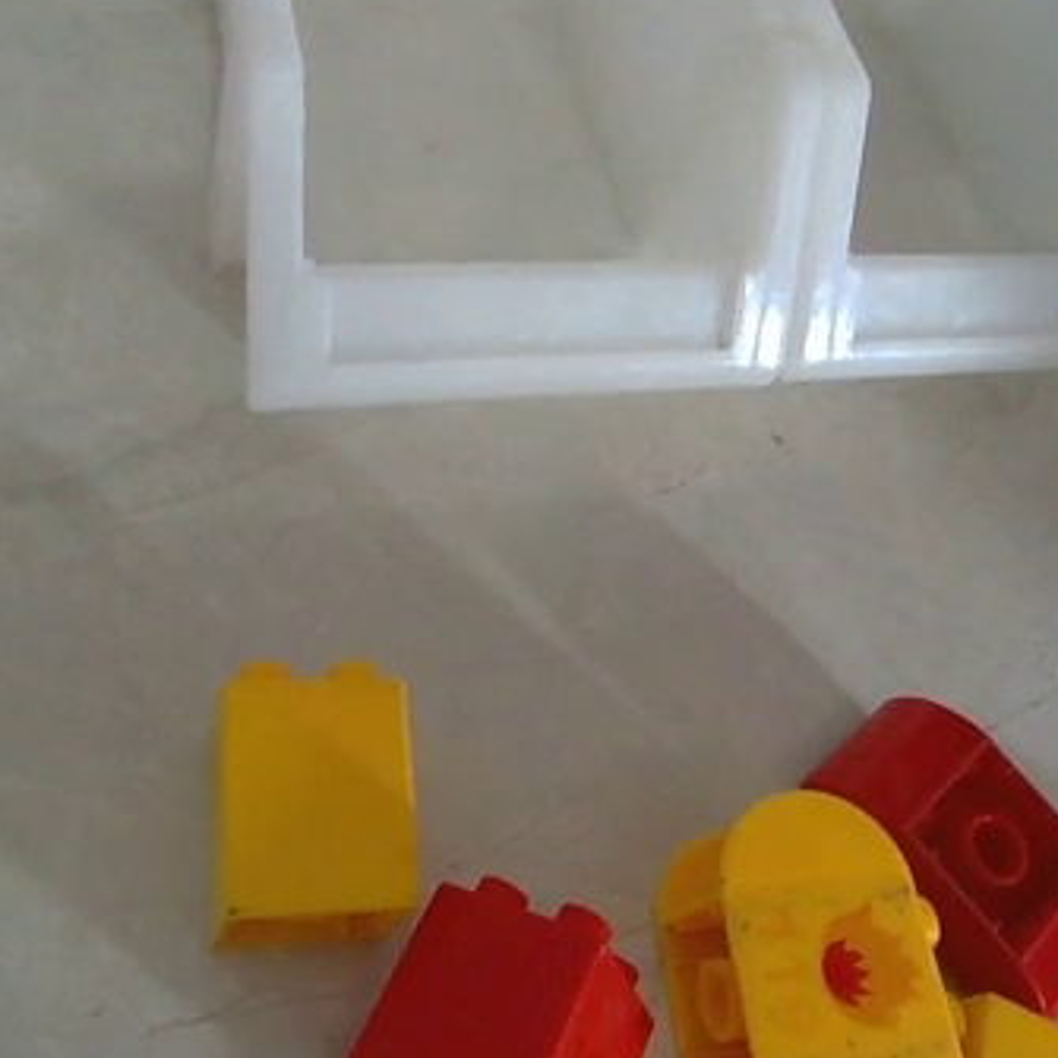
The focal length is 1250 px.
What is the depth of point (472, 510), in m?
0.28
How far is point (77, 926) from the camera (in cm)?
21.2
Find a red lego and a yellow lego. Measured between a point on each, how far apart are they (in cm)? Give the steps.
Red lego: pixel (487, 1015), depth ~ 18.9 cm
Yellow lego: pixel (317, 797), depth ~ 20.3 cm
Difference across the image ~ 4.0 cm
Depth difference = 20.3 - 18.9 = 1.4 cm
Distance = sqrt(difference across the image**2 + depth difference**2) = sqrt(4.0**2 + 1.4**2) = 4.2 cm
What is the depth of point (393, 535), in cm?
26.8
